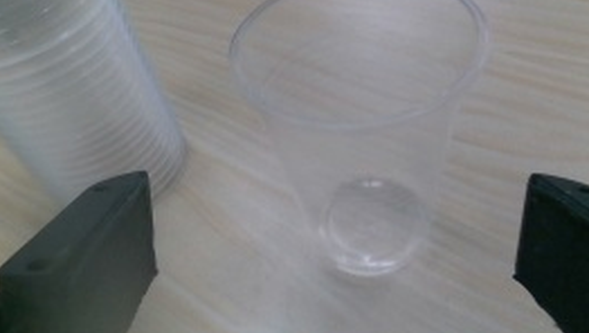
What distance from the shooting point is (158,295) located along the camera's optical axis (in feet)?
0.648

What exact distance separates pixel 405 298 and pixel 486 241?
0.130 feet

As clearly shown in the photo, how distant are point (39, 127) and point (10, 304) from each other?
0.423 feet

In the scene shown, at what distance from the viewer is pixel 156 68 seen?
0.988ft

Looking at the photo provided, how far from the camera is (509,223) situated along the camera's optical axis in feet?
0.633

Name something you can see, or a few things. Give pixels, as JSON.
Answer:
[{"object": "single clear cup", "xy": [360, 118]}]

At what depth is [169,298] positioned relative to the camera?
196 mm

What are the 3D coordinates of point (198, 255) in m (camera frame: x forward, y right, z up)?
(0.207, -0.041, -0.038)

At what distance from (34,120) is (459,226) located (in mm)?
167

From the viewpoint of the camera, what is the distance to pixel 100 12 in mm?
175

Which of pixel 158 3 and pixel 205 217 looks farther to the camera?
pixel 158 3

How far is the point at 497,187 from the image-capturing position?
0.205 meters

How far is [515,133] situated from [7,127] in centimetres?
21.1

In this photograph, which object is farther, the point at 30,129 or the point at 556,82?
the point at 556,82

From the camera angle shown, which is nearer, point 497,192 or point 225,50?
point 497,192

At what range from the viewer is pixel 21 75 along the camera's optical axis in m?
0.164

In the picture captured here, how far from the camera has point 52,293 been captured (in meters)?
0.067

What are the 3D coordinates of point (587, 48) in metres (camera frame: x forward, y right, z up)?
(0.250, 0.151, 0.061)
